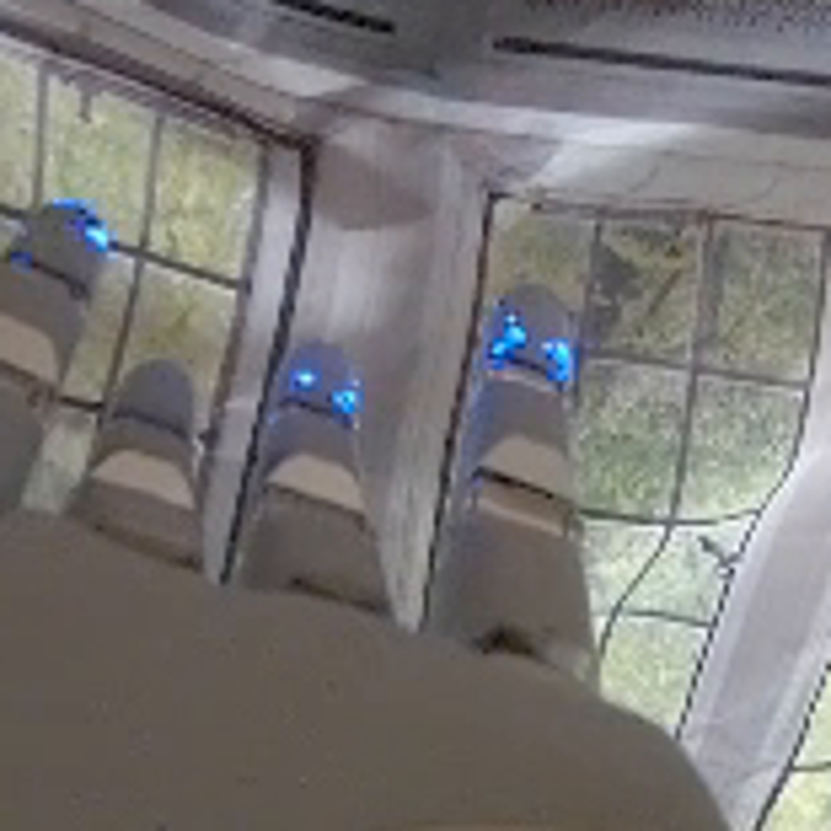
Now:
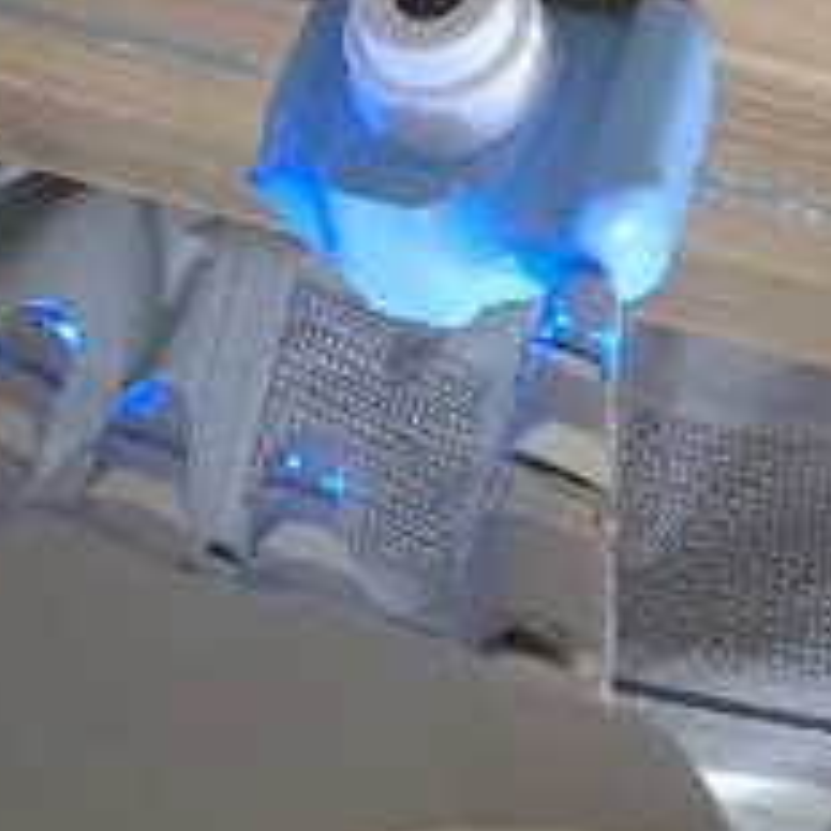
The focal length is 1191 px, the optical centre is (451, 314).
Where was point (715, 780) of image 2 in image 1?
[634, 128]
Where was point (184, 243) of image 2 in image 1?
out of view
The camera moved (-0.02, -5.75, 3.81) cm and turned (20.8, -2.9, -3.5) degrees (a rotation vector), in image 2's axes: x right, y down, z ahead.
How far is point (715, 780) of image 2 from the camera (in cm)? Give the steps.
In image 1: (634, 128)
Lens distortion: small, but non-square pixels can throw off triangulation
Depth by eye ≈ 52.9 cm
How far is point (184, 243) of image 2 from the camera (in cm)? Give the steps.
In image 1: out of view, so can't triangulate
Depth by eye ≈ 57.4 cm
